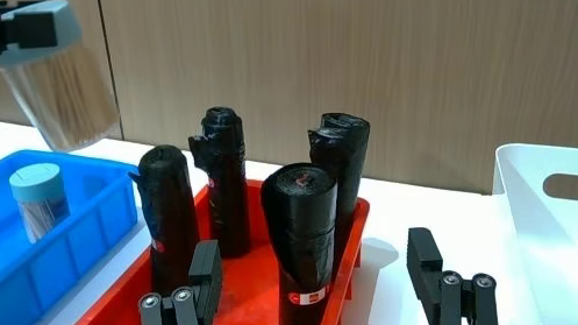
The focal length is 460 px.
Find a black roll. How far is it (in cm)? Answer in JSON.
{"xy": [216, 149], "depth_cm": 44.0}
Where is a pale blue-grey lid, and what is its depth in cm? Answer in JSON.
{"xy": [38, 182], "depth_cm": 47.9}
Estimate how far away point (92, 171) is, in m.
0.549
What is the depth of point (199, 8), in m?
0.638
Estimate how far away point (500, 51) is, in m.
0.535
